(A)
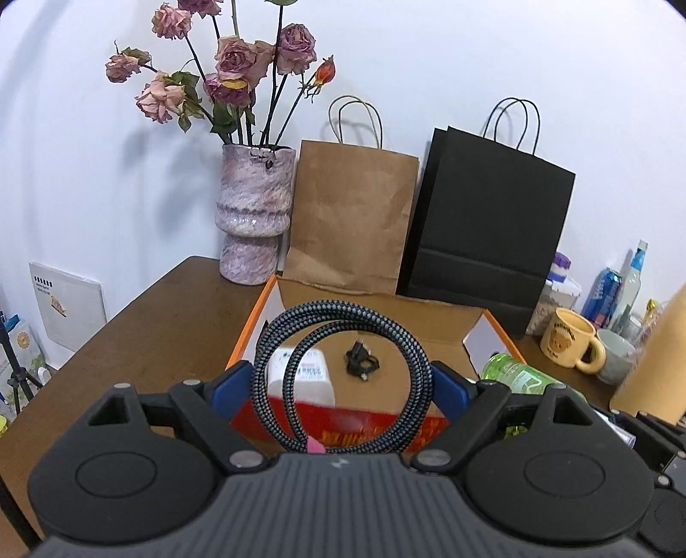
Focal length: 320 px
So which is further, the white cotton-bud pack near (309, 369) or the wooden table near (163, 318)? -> wooden table
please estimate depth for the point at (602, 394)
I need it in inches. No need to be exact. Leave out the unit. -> 16
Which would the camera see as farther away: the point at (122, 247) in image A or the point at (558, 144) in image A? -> point at (122, 247) in image A
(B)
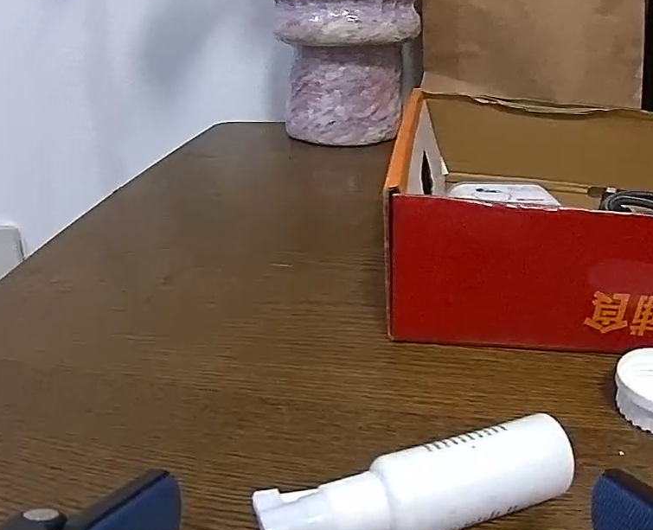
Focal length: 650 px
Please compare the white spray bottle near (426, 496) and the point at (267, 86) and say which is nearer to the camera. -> white spray bottle near (426, 496)
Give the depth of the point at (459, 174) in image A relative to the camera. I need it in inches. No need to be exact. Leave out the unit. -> 18
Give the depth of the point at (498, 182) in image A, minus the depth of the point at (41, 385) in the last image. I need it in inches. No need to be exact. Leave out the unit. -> 7
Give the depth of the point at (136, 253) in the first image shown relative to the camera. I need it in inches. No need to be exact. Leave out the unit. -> 26
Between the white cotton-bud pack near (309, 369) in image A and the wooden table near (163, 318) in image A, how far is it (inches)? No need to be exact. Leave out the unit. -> 10
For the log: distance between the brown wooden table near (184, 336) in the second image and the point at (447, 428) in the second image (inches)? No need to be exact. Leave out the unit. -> 5
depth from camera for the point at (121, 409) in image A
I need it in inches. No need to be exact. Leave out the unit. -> 3
